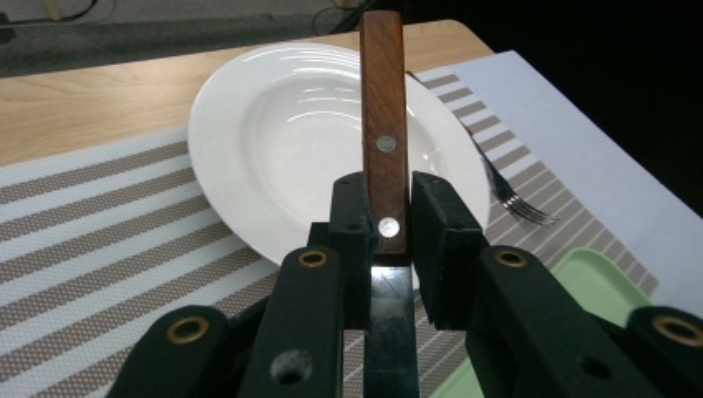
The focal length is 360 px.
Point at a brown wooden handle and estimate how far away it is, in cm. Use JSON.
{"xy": [383, 121], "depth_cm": 10.3}
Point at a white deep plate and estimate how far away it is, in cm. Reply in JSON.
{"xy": [274, 128], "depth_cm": 26.4}
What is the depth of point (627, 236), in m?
0.349
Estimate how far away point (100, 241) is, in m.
0.197
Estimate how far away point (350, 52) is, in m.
0.303
